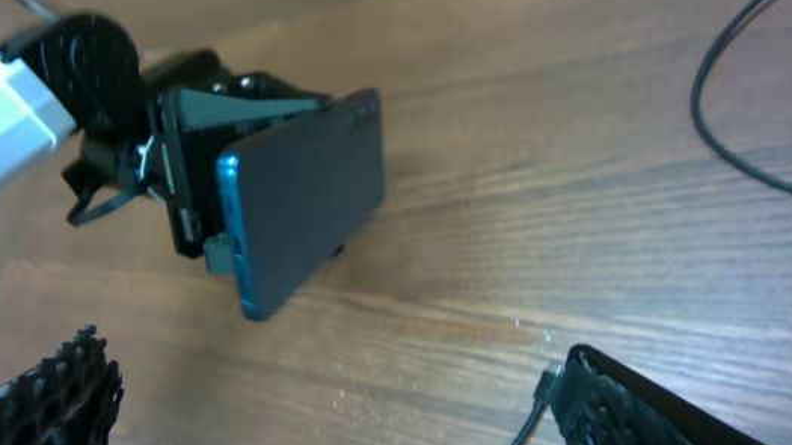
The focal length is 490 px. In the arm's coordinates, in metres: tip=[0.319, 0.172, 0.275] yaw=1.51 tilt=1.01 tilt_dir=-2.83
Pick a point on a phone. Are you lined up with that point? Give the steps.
Phone: pixel (300, 172)
Going straight down, the gripper lands at: (570, 422)
Error right in the image ≈ -0.072 m
Error up in the image ≈ 0.102 m
Image right, in the arm's axes = (cos(yaw), sin(yaw)) = (cos(1.51), sin(1.51)) = (0.061, 0.998)
Image up, in the arm's axes = (-sin(yaw), cos(yaw)) = (-0.998, 0.061)
Move = error right × image right + error up × image up = -0.072 × (0.061, 0.998) + 0.102 × (-0.998, 0.061) = (-0.106, -0.066) m
Target = tip + move = (0.319, 0.172) + (-0.106, -0.066) = (0.213, 0.106) m
Length of the move = √((-0.106)² + (-0.066)²) = 0.125 m
Lined up (within 0.02 m)? 0.125 ≥ 0.02, so no
